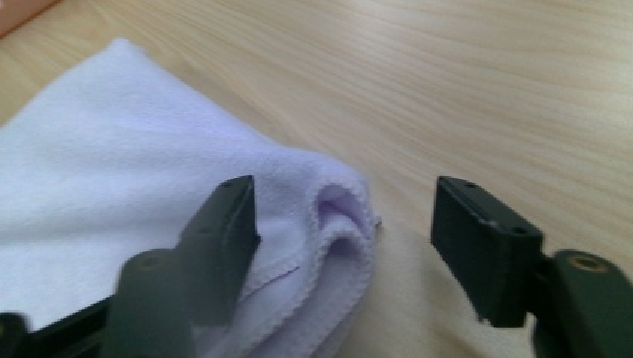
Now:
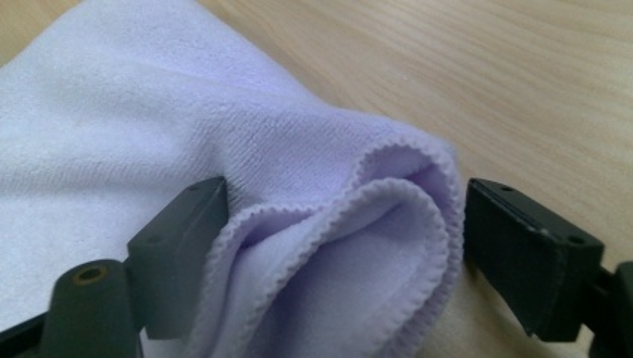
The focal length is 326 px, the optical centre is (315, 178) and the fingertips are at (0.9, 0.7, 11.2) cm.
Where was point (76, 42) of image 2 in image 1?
[62, 110]
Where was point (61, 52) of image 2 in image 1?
[49, 120]
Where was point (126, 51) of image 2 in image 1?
[105, 115]
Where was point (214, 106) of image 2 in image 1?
[180, 152]
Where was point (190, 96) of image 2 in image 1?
[160, 150]
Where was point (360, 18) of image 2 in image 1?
[305, 66]
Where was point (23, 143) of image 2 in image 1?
[15, 200]
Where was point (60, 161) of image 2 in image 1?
[48, 212]
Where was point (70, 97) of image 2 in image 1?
[58, 158]
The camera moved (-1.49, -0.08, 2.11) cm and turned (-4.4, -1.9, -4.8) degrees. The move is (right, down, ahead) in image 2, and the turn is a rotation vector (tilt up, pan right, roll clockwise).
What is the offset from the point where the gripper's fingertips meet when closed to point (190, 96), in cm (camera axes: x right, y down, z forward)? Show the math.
Same point in image 1: (160, 150)
Lens distortion: small, but there's too little parallax to triangulate reliably
Estimated depth ≈ 10.6 cm
Right of the camera = (x - centre x) * depth / focal length = (190 - 315) * 10.6 / 326 = -4.1 cm
Down from the camera = (y - centre y) * depth / focal length = (96 - 178) * 10.6 / 326 = -2.7 cm
Offset = (right, down, depth) - fingertips = (-4.1, -2.7, 10.6) - (0.9, 0.7, 11.2) = (-5.0, -3.4, -0.6) cm
Between the fingers? no
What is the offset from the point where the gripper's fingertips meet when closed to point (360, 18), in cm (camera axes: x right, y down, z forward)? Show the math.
Same point in image 1: (305, 66)
Lens distortion: small
Corrected for the turn = (305, 66) rotated by (4.4, 1.9, 4.8) degrees = (326, 37)
Shift in x = 326 - 360 = -34 px
Pixels from centre = 326 - 315 = 11 px
Depth = (focal length * move right - pixels from centre * move ahead) / shift = (326 * (-1.49) - 11 * 2.11) / (-34) = (-485.74 - 23.21) / (-34) = -508.95 / (-34) = 15.0 cm
Right of the camera = (x - centre x) * depth / focal length = (360 - 315) * 15.0 / 326 = 2.1 cm
Down from the camera = (y - centre y) * depth / focal length = (18 - 178) * 15.0 / 326 = -7.4 cm
Offset = (right, down, depth) - fingertips = (2.1, -7.4, 15.0) - (0.9, 0.7, 11.2) = (1.2, -8.1, 3.8) cm
Between the fingers? no
